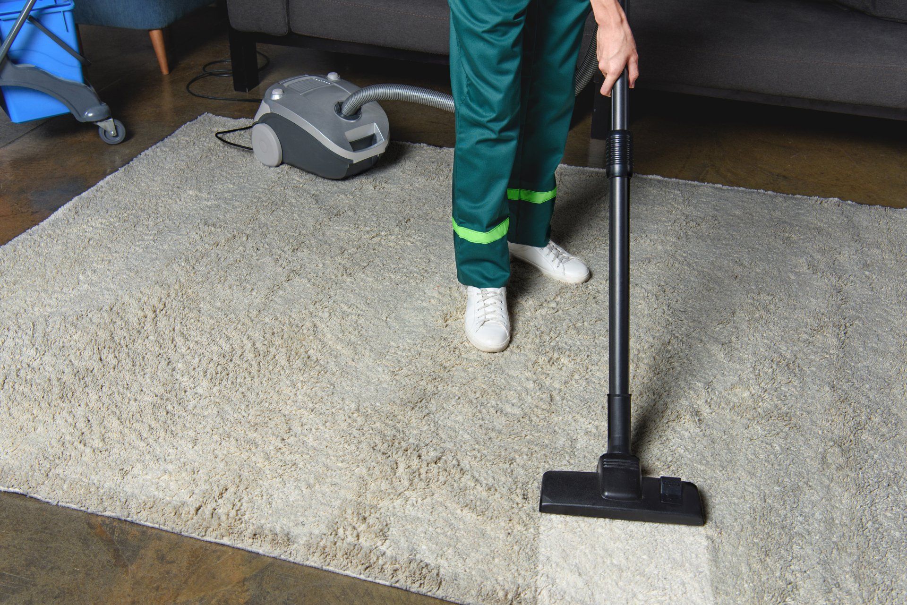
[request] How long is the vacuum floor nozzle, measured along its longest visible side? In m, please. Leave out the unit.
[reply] 0.27
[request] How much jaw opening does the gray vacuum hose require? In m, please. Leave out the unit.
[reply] 0.04
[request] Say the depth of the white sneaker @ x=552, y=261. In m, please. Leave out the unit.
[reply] 2.38
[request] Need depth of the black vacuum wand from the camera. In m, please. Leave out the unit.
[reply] 1.81
